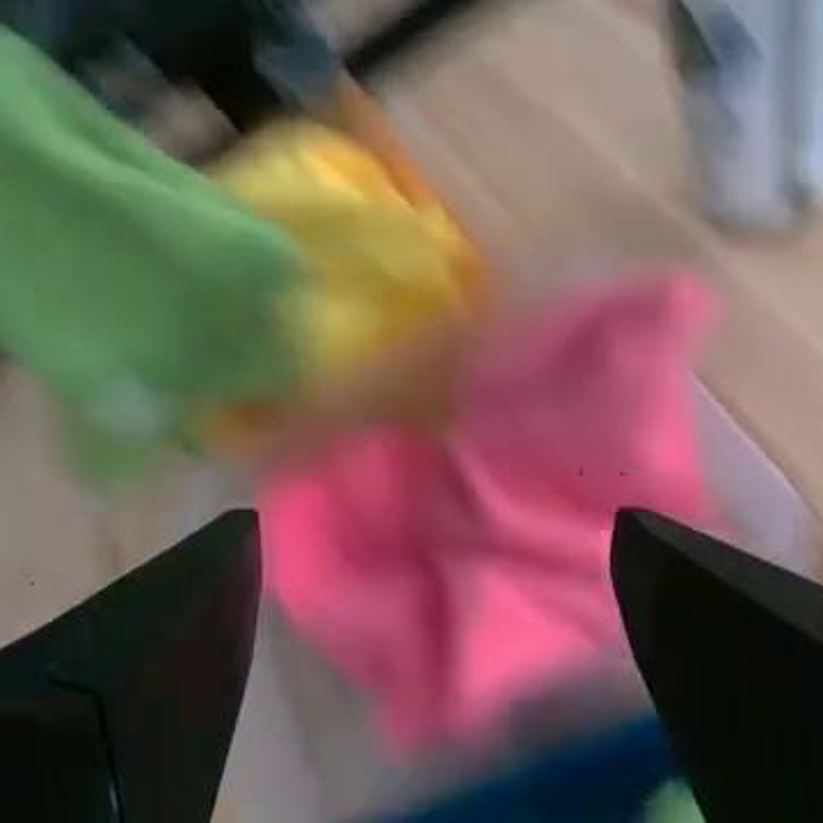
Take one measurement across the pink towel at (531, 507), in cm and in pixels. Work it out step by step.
Actual span ≈ 20.4 cm
Edge pixels: (315, 644), (692, 406)
Apparent span = √((692 − 315)² + (644 − 406)²) = 446 px
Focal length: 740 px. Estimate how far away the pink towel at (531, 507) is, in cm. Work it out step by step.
Distance = focal length × actual span ÷ apparent span = 740 × 20.4 ÷ 446 = 33.8 cm
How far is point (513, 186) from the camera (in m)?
0.511
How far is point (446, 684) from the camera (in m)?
0.279
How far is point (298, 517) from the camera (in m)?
0.392
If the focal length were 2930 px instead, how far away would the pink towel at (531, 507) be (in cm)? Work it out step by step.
Distance = focal length × actual span ÷ apparent span = 2930 × 20.4 ÷ 446 = 134.0 cm
